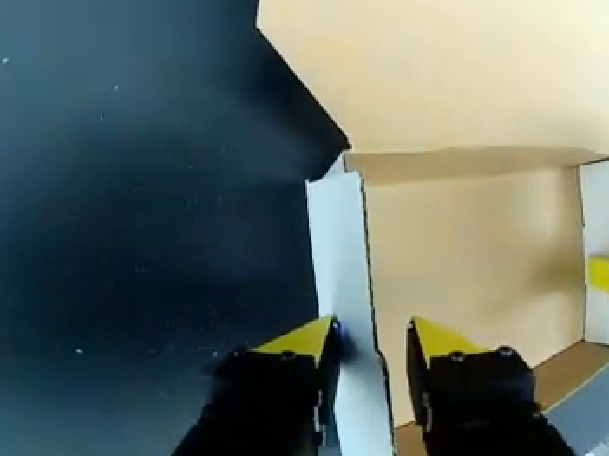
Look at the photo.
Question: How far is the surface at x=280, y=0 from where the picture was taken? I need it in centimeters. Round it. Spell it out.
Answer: nine centimetres

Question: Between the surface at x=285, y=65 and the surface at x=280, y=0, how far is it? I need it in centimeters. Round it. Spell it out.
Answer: seven centimetres

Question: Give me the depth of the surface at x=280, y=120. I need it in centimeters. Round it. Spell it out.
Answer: sixteen centimetres

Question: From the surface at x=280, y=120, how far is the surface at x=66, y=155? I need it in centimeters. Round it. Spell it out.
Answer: ten centimetres

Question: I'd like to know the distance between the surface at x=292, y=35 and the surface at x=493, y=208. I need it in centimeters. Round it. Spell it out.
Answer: fifteen centimetres

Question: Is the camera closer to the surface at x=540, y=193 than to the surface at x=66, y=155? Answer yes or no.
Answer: no

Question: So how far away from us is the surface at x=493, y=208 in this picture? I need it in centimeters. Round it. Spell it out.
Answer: eighteen centimetres

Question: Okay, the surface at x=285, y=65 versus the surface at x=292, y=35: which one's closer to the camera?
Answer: the surface at x=292, y=35

